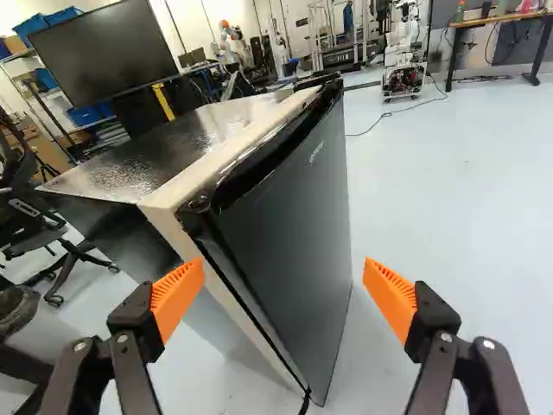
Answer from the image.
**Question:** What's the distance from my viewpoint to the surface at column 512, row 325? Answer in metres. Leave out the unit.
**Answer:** 0.679

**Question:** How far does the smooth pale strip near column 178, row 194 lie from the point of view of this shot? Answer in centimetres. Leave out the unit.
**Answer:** 18.4

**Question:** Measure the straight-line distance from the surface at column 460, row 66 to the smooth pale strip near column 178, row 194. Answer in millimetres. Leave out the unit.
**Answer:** 4208

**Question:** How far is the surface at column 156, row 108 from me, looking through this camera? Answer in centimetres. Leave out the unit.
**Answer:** 322.5

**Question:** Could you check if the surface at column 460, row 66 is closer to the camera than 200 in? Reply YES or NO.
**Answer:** YES

